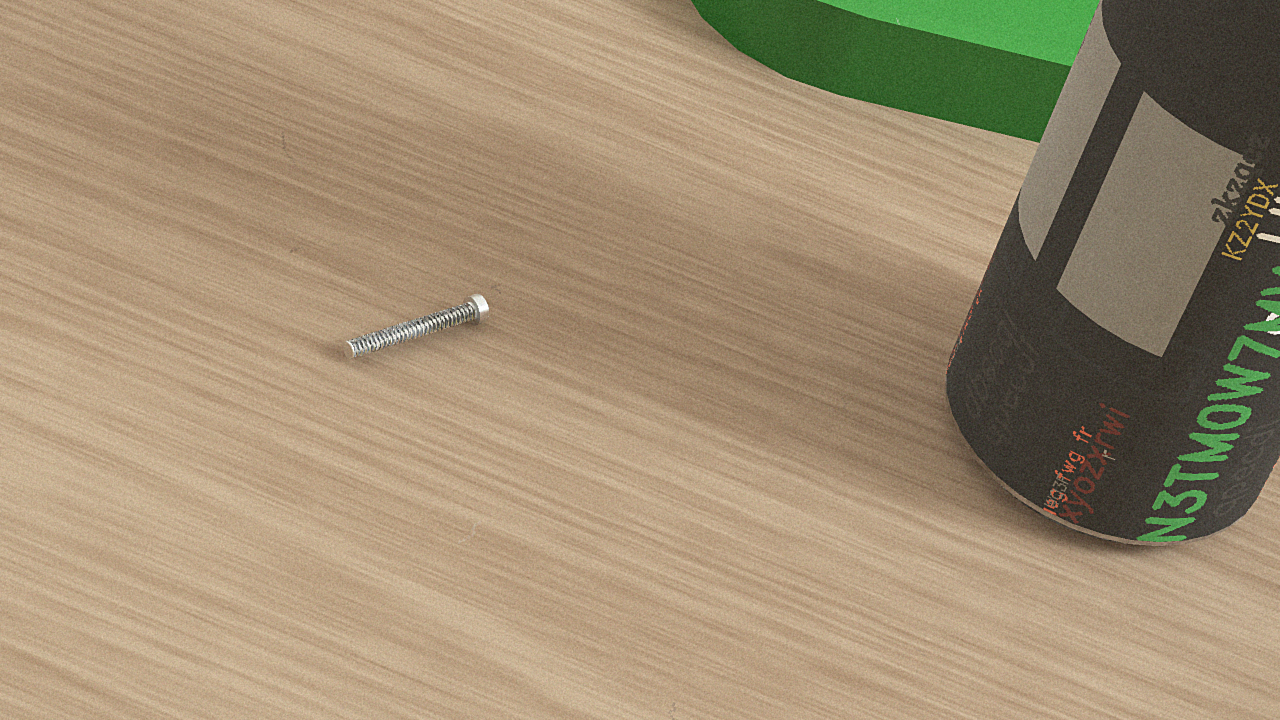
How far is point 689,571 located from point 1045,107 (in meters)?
0.134

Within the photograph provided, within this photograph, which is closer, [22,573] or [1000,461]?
[22,573]

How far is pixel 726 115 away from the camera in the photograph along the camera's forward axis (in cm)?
53.1

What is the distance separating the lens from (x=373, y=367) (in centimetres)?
46.6

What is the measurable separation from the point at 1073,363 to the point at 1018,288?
0.015 metres

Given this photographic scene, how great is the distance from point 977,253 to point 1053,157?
0.235 feet

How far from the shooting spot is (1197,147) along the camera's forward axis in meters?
0.424

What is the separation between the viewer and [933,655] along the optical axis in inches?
17.71

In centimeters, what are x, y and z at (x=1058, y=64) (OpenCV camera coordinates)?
(7.3, -5.1, 53.5)

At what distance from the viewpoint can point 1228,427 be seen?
455 mm

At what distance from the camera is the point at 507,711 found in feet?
1.388

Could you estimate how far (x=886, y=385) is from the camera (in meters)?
0.490

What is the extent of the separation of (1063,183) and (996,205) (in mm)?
85

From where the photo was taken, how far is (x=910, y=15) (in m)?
0.535

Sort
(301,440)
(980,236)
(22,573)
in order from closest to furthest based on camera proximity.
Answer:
(22,573)
(301,440)
(980,236)

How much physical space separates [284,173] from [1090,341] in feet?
0.435

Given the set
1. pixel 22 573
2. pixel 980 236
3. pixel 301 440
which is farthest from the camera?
pixel 980 236

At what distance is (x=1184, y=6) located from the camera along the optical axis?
41.6 centimetres

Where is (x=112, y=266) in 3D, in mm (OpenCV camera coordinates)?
(-80, -14, 468)

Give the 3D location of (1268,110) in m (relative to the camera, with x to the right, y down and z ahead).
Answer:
(0.085, -0.034, 0.415)

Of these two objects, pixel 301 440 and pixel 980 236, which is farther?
pixel 980 236

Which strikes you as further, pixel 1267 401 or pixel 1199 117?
pixel 1267 401

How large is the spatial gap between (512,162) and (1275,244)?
0.136 meters
